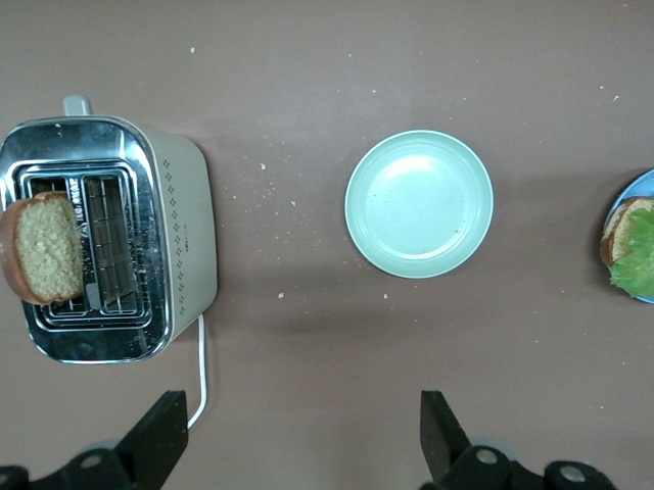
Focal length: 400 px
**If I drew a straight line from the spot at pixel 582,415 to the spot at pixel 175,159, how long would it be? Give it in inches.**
26.8in

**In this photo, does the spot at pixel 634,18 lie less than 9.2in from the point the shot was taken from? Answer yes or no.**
no

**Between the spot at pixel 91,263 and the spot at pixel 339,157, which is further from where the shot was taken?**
the spot at pixel 339,157

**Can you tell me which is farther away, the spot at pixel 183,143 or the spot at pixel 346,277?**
the spot at pixel 346,277

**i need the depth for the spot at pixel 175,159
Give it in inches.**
16.8in

